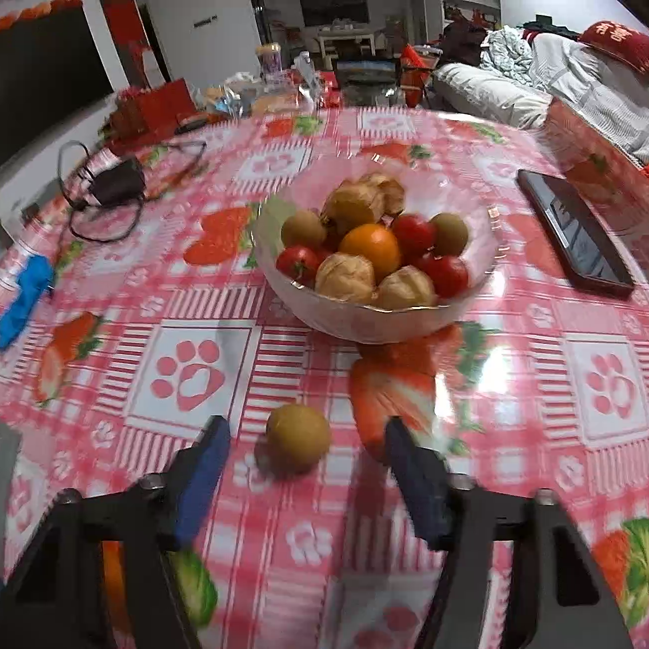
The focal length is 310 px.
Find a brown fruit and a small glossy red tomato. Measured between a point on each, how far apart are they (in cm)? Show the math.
Brown fruit: pixel (304, 228), depth ~ 15.4 cm
Small glossy red tomato: pixel (415, 233), depth ~ 14.1 cm
Difference across the image ~ 5.6 cm
Depth difference = 15.4 - 14.1 = 1.3 cm
Straight-line distance = sqrt(difference across the image**2 + depth difference**2) = sqrt(5.6**2 + 1.3**2) = 5.7 cm
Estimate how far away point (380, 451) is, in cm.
12.4
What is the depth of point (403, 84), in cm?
149.0
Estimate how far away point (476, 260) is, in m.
0.14
